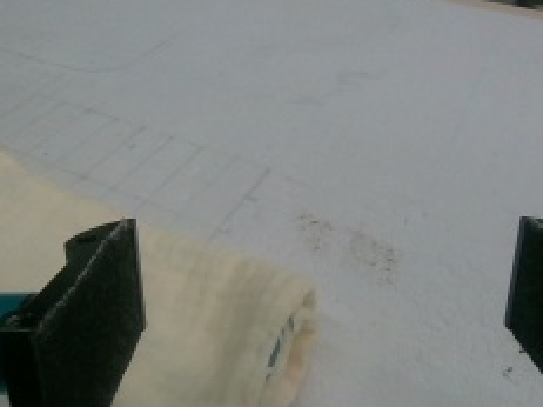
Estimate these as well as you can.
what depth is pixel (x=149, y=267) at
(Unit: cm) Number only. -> 18.6
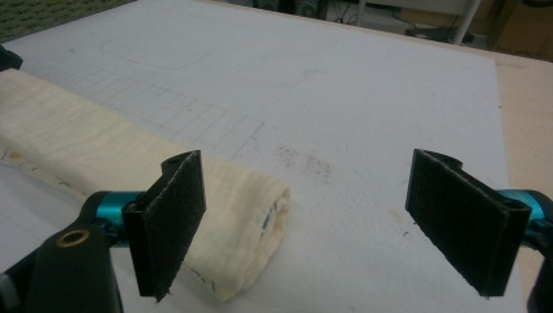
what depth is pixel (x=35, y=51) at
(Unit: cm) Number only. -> 36.1
